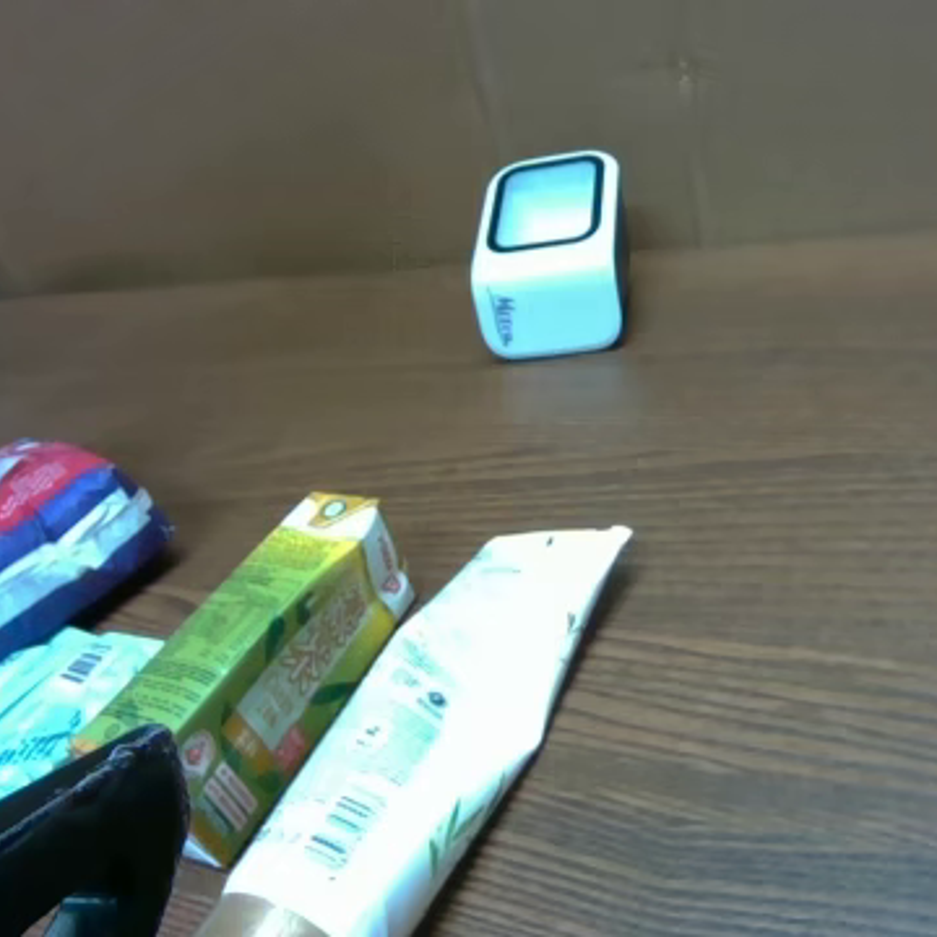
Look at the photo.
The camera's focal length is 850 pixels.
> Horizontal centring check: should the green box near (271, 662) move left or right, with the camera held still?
right
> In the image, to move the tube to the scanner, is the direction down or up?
up
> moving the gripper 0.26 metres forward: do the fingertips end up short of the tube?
no
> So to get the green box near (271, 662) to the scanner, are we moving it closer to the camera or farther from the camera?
farther
